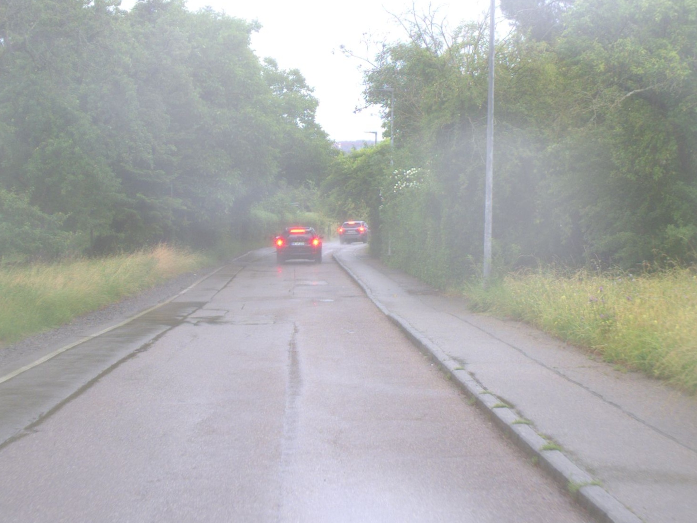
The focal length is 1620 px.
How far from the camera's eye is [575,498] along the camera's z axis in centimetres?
942

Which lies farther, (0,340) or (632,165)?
(632,165)

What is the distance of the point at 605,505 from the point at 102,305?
25.6 meters

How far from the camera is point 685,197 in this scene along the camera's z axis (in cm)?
2730

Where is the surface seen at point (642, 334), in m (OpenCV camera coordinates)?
(3.01, 0.74, 16.70)

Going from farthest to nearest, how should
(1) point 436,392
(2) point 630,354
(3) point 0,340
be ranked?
(3) point 0,340
(2) point 630,354
(1) point 436,392

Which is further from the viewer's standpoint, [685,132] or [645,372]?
[685,132]

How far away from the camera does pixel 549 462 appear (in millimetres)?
10656

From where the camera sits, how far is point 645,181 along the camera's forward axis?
92.1 feet

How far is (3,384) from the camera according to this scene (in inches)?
662

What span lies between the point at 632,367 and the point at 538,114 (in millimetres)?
18953

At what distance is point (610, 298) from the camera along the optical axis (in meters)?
21.1

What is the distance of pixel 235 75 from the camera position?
63748 millimetres

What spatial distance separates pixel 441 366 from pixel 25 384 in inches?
187

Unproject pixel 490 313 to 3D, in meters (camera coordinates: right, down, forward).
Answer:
(2.31, 0.83, 26.49)

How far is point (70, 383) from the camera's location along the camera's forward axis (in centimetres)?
1672

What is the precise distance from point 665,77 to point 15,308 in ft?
35.2

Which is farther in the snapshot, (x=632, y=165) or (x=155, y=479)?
(x=632, y=165)

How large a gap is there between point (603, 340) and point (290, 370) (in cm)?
368

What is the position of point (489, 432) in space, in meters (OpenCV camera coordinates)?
(1.10, 1.33, 12.75)

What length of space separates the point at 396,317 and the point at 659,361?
13089 millimetres

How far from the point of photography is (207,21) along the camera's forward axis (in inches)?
2467

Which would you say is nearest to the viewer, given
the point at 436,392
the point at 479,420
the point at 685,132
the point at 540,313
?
the point at 479,420
